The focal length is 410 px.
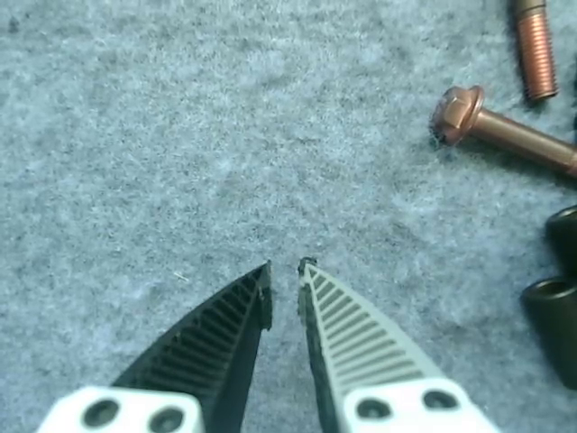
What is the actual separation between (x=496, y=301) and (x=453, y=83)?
0.263 feet

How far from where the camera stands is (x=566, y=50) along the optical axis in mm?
145

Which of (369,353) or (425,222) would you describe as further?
(425,222)

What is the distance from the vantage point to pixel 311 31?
0.500 feet

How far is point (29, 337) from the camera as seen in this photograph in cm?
16.1

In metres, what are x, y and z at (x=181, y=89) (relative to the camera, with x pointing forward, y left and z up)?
(0.156, 0.041, 0.048)

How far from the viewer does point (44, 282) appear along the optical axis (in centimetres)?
16.1

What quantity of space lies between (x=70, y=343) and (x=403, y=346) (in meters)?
0.132

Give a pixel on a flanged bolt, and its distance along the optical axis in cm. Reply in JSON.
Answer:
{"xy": [505, 131], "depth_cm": 13.7}

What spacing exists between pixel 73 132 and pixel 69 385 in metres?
0.099

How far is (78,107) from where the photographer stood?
16.0 cm

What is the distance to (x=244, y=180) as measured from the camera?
154 mm

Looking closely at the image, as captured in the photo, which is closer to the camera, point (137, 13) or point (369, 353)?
point (369, 353)

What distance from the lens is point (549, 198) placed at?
145mm

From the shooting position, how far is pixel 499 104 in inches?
5.77

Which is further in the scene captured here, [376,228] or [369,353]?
[376,228]

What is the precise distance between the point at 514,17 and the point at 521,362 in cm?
12.4

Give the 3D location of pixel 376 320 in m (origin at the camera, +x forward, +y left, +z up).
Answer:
(0.102, -0.022, -0.026)
